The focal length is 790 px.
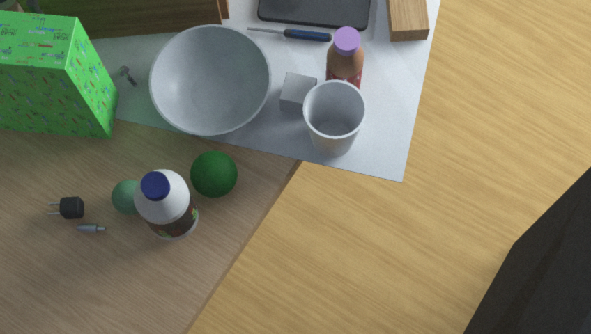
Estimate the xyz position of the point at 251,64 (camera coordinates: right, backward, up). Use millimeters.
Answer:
(-55, -1001, 130)

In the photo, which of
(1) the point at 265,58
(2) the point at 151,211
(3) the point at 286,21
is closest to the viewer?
(2) the point at 151,211

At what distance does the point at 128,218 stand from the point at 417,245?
848mm

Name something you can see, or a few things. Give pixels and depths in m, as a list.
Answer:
- screwdriver (299, 34): 1.024 m
- bottle (346, 57): 0.893 m
- plug (70, 207): 0.938 m

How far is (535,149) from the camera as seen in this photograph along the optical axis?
5.686 ft

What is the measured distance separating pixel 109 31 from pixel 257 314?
2.579 ft

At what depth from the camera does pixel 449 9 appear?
1853mm

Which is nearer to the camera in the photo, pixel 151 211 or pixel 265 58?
pixel 151 211

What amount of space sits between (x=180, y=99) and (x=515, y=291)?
0.595 m

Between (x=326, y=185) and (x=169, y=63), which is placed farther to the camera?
(x=326, y=185)

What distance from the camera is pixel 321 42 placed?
1033mm

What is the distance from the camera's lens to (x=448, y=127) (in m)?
1.754

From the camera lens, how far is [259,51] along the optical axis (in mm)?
981

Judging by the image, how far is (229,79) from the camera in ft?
3.323

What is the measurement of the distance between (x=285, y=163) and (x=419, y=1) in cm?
27.3

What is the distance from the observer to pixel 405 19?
1.010 m

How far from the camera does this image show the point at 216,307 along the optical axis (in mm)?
1631

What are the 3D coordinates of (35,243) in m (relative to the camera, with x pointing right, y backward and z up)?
(-0.312, -0.952, -0.092)
